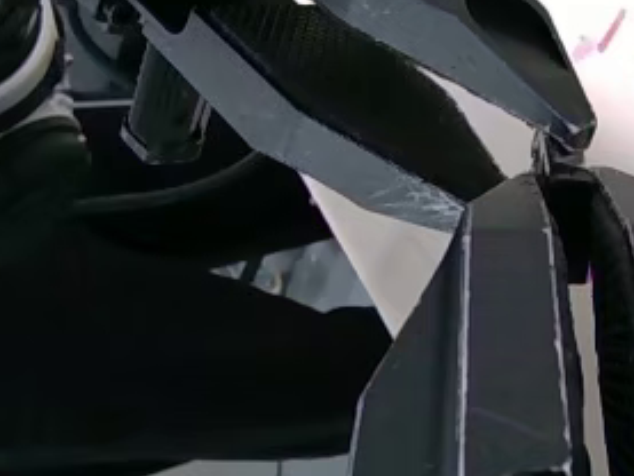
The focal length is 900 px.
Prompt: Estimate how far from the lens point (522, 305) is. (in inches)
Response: 2.6 inches

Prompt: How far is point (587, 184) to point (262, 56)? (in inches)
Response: 2.1 inches

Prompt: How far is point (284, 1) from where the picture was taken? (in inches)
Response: 5.2 inches

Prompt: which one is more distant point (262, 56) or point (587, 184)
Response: point (262, 56)

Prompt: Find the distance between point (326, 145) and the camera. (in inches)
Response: 4.6 inches

